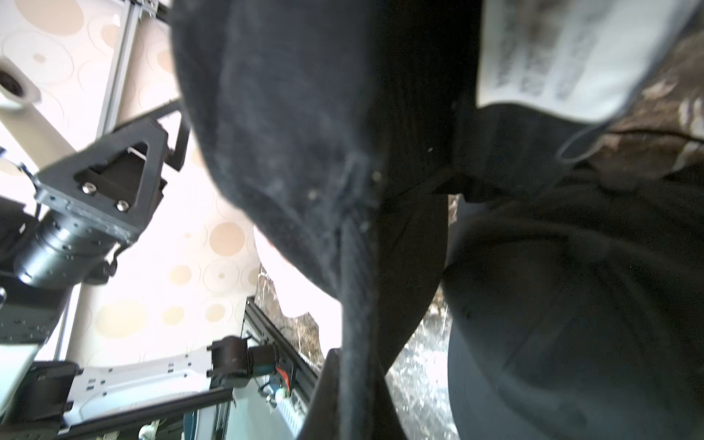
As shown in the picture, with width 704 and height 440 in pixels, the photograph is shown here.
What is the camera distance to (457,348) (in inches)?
10.03

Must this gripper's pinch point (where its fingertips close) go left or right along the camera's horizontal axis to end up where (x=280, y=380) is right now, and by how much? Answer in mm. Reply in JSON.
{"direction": "left", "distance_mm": 156}

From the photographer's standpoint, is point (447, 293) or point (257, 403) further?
point (257, 403)

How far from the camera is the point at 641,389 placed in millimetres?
101

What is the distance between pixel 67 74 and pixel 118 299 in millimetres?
521

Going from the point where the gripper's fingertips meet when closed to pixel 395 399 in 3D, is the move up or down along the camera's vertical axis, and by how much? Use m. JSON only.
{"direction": "down", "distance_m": 0.168}

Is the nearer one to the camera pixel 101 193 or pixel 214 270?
pixel 101 193

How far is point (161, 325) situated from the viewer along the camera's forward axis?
71.0 centimetres

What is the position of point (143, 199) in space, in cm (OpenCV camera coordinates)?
(-16.1, -1.4, 19.1)

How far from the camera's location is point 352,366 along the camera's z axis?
0.062 metres

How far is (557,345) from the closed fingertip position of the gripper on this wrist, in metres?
0.108

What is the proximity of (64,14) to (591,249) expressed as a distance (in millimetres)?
1009

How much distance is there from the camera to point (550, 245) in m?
0.137

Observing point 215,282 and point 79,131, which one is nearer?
point 79,131

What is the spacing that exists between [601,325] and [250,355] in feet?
1.974

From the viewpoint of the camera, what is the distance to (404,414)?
30.5 cm

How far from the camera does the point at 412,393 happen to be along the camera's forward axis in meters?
0.302

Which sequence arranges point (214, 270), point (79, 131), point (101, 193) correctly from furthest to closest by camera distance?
point (214, 270) → point (79, 131) → point (101, 193)

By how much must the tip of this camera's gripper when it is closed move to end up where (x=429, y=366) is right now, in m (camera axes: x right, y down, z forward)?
(0.091, 0.112, 0.194)

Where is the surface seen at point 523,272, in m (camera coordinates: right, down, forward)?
(0.101, 0.029, 0.143)

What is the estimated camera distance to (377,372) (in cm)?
6.9

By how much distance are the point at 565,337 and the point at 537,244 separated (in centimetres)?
4.6

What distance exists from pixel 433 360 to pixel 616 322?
209 mm

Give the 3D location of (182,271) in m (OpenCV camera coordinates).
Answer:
(-0.502, 0.147, 0.733)

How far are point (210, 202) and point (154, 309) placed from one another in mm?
318

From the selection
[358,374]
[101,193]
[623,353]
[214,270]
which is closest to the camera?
[358,374]

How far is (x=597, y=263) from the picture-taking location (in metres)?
0.121
